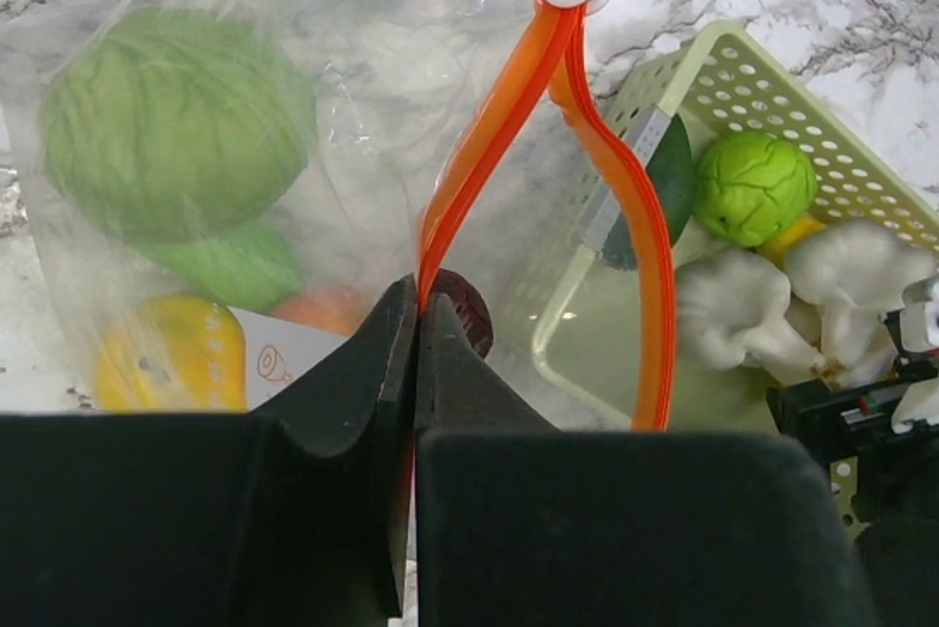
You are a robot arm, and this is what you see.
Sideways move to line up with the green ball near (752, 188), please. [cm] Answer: 18.5 right
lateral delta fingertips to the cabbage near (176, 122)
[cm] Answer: 11.2 left
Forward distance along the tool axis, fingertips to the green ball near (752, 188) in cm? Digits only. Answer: 18.3
